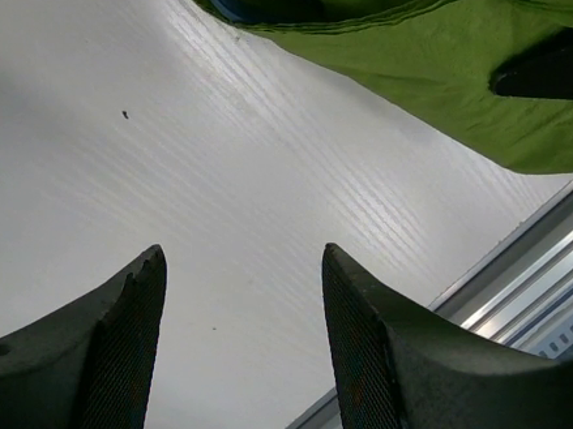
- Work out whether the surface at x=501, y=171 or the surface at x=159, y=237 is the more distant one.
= surface at x=501, y=171
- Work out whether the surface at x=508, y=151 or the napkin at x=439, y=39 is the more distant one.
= surface at x=508, y=151
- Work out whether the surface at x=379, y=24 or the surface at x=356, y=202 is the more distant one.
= surface at x=356, y=202
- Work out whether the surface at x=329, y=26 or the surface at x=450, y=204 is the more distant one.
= surface at x=450, y=204
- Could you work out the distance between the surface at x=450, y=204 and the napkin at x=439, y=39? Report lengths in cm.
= 17
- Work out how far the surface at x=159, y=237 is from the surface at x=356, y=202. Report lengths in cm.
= 11
